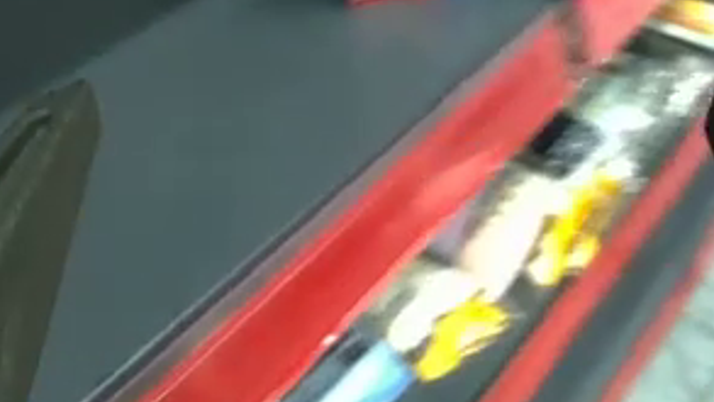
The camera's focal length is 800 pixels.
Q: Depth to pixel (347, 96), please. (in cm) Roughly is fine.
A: Roughly 34 cm.
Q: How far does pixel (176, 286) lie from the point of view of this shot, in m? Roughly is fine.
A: Roughly 0.28 m.
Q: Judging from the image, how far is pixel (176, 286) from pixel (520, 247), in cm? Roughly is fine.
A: Roughly 54 cm.
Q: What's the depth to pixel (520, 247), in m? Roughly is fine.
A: Roughly 0.77 m.
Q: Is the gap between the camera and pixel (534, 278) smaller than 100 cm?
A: Yes.
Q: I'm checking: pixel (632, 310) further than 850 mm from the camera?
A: Yes.
